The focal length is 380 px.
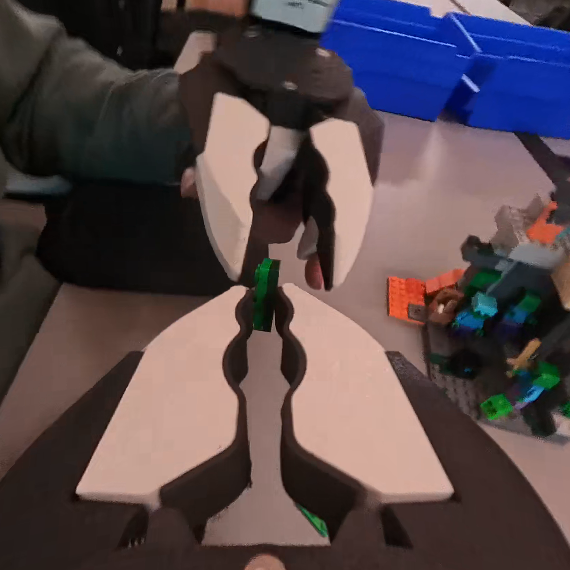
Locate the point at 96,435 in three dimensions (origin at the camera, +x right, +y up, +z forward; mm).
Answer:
(-37, -30, 69)

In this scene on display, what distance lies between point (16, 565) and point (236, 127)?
16.7 cm

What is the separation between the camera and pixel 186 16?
140.7 cm

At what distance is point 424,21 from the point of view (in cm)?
71.4

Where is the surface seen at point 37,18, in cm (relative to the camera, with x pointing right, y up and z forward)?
(-20.5, 21.5, 31.7)

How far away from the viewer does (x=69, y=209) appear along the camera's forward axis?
310mm

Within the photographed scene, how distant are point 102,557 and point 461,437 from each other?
0.07m

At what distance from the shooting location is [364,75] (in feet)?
1.94

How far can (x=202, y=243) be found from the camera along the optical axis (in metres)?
0.32

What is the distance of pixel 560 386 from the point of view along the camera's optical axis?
271 mm

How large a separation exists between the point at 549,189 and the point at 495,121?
16.5 cm

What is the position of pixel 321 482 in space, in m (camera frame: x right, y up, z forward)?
(0.006, -0.036, 0.066)

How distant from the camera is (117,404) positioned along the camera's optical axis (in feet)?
0.25

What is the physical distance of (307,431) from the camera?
7.3cm

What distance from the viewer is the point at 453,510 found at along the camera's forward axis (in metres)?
0.06
